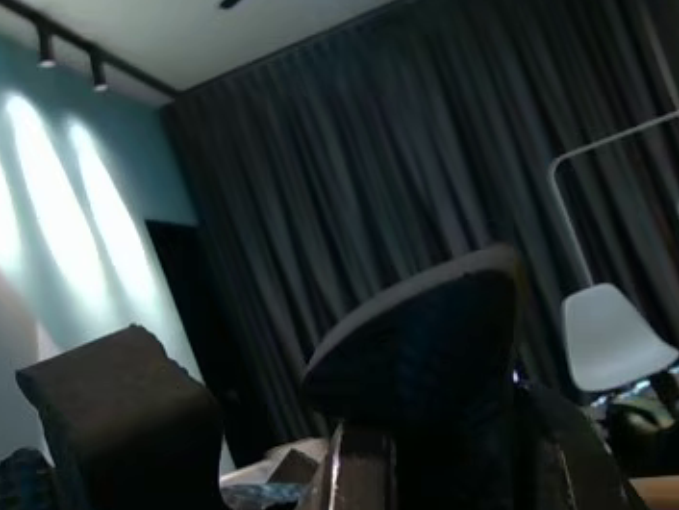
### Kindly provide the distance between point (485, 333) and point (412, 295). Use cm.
0.9 centimetres.

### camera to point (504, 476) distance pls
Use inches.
3.2 inches.

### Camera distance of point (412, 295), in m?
0.089 metres.

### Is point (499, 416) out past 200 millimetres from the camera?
Nope.

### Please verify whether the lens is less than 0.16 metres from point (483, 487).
Yep.

